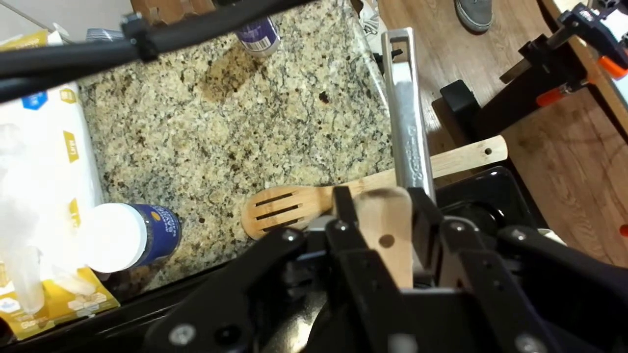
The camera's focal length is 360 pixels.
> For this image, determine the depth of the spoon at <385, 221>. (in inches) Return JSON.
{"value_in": 6.5}
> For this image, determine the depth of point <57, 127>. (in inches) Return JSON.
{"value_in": 15.6}
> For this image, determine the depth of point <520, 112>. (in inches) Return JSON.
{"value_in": 30.4}
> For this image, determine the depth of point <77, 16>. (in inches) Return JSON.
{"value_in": 39.8}
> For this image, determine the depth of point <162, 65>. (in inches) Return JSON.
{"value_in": 17.4}
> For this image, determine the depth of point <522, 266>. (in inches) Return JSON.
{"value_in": 4.6}
